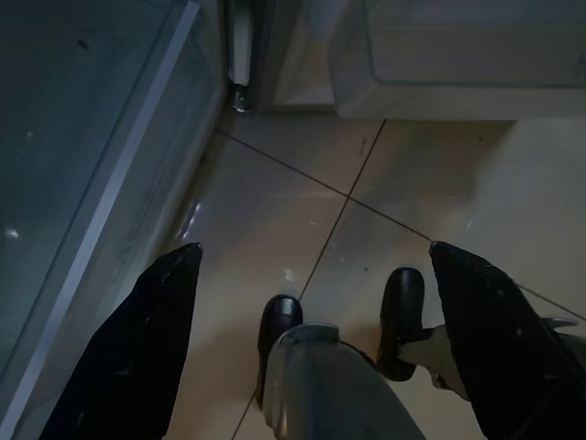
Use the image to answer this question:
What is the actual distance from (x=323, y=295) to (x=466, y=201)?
302mm

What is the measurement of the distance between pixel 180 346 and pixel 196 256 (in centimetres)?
2.7

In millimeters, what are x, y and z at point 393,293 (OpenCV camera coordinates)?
(171, 124, 664)

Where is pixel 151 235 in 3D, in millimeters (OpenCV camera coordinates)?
(-204, 22, 565)

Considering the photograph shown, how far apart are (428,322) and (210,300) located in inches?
14.80

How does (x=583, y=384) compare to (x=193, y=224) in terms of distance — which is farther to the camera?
(x=193, y=224)

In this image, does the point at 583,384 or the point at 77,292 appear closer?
the point at 583,384

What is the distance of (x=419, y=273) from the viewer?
0.672 m

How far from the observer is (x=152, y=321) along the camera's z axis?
79 mm

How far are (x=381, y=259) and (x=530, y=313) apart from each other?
0.610 meters

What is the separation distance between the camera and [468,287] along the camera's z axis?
93mm

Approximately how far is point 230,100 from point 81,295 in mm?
393

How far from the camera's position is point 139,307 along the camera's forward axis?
8.0 centimetres

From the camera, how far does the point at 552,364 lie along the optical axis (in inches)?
2.67

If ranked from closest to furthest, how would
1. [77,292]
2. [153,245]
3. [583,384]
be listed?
[583,384] < [77,292] < [153,245]

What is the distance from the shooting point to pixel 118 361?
70 millimetres

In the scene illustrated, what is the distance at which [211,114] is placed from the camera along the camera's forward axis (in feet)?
1.937

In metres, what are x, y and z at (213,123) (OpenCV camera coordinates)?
(-0.124, -0.151, 0.610)

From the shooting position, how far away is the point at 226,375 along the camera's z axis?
0.640m

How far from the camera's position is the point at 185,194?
2.120 ft

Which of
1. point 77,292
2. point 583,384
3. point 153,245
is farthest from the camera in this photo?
point 153,245

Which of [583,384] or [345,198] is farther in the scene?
[345,198]

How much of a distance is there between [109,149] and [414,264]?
1.690ft
